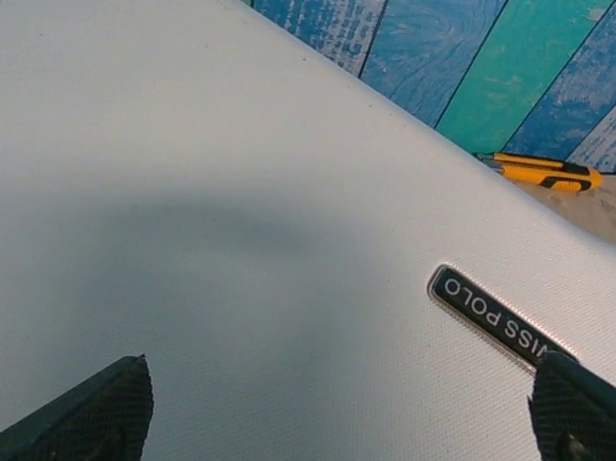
Q1. Between the surface at 438,35 and the logo plate @ 501,320, which is nearer the lens?
A1. The logo plate @ 501,320.

Q2. How far into the scene is the surface at 248,371, counting from the camera? Measure in centimetres. Don't use digits.
A2. Thirteen centimetres.

Q3. How far are the logo plate @ 501,320 and the surface at 144,101 from each other? Measure in centimetres. Don't use digits.
A3. Fifteen centimetres.

Q4. Need the camera-distance difference: the surface at 61,90 minus the surface at 495,403. Measure in centimetres. Don't use digits.
A4. Three centimetres.

Q5. Is it more than 10 centimetres from the camera to the surface at 127,196? Return a boolean.
A5. True

Q6. Please compute the straight-line distance between the surface at 61,90 and the surface at 127,196. Measure in centimetres. Don't use digits.
A6. Five centimetres.

Q7. Quick check: how far is the surface at 39,15 from the surface at 495,403? Measure in centimetres. Don't use digits.
A7. Twenty-two centimetres.

Q8. How far do you reckon the surface at 438,35 is from the surface at 248,371? Measure in centimetres. Don't use digits.
A8. Thirty-three centimetres.

